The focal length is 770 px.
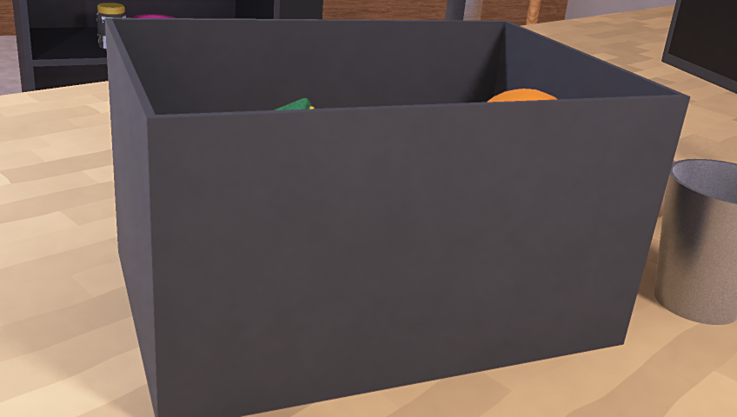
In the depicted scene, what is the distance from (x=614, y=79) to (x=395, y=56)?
164 mm

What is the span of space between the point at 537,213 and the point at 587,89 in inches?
5.04

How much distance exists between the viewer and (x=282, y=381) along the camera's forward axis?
41.4cm

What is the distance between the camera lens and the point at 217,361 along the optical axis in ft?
1.289

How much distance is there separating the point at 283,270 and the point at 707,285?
1.015 ft

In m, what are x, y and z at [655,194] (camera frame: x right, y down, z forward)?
(0.172, -0.009, 0.461)

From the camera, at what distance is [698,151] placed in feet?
2.919

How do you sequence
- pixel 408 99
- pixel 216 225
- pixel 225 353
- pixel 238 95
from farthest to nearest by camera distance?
pixel 408 99
pixel 238 95
pixel 225 353
pixel 216 225

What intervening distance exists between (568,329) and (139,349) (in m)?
0.263

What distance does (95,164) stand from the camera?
2.314 ft

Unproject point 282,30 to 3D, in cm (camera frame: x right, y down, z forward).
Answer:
(-5.9, -12.4, 53.5)

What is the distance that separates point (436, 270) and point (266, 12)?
4.840 feet

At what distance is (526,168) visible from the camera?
16.35 inches

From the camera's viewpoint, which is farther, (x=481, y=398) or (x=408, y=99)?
(x=408, y=99)

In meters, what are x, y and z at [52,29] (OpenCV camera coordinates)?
(-0.742, -0.422, 1.809)

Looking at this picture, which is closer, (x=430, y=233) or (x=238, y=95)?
(x=430, y=233)

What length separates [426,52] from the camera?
1.917 ft

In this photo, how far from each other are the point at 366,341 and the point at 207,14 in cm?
169.7

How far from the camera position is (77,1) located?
1.822m

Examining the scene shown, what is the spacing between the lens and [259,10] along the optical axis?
6.000ft

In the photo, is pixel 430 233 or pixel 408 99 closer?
pixel 430 233

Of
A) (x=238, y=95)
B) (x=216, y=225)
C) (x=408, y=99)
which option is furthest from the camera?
(x=408, y=99)

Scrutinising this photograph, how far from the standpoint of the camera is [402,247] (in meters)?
0.406
